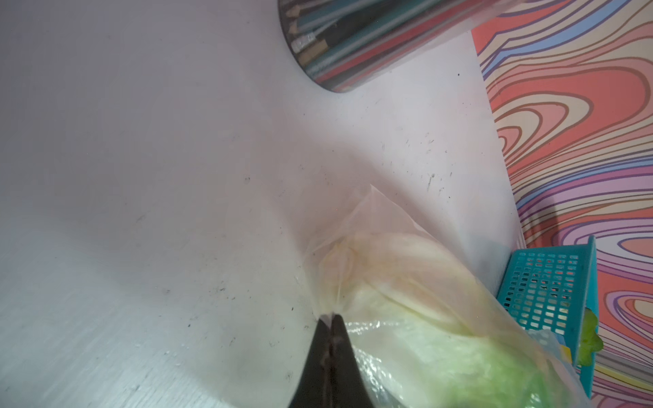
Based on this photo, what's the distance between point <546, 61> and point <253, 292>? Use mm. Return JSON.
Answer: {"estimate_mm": 466}
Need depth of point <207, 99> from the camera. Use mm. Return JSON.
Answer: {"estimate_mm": 126}
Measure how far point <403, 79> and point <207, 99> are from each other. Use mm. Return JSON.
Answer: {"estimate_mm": 186}
